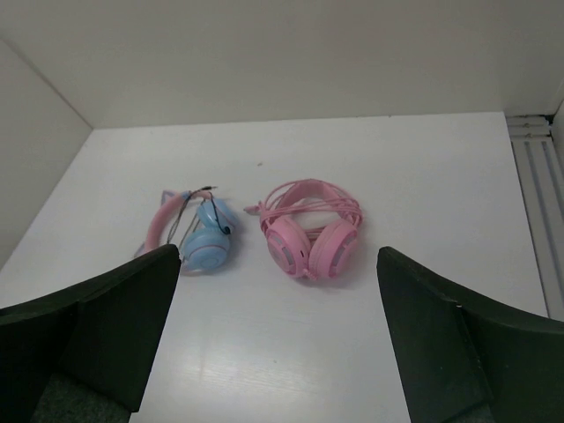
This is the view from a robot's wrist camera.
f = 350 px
Between point x=65, y=299 and point x=172, y=93, which is further from where the shot was taken?
Point x=172, y=93.
i need the depth for point x=545, y=208
Measure in cm. Roughly is fine.
60 cm.
depth from camera for point x=512, y=98
Measure in cm. Roughly is fine.
70 cm.
How far apart, point to point, are point x=65, y=299 and point x=55, y=151? Measure in cm. Roughly is fine.
103 cm.
How do point x=94, y=406 and point x=446, y=161 compare, which is closer to the camera?
Point x=94, y=406.
